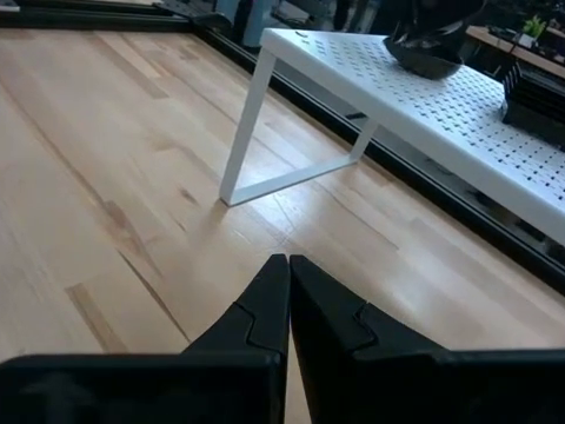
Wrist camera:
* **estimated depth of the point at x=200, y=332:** 24.5 cm.
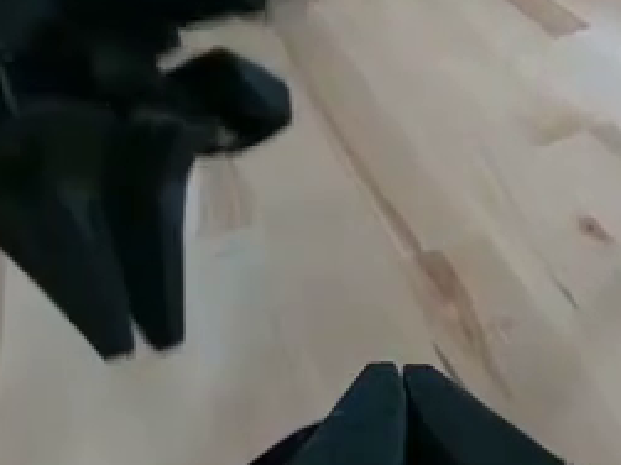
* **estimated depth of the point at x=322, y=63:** 51.4 cm.
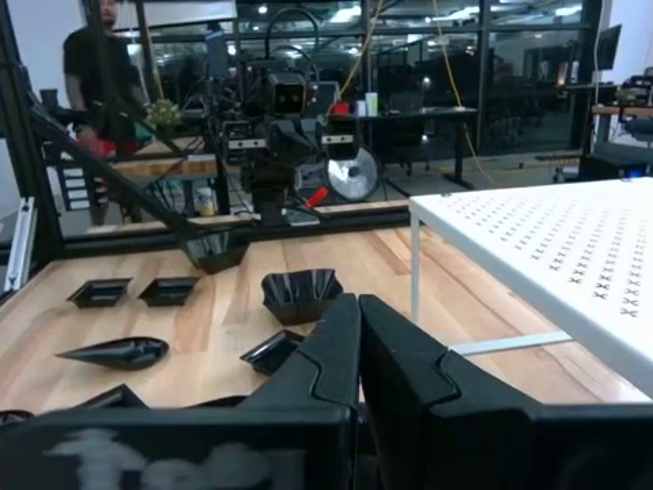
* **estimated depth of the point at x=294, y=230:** 76.7 cm.
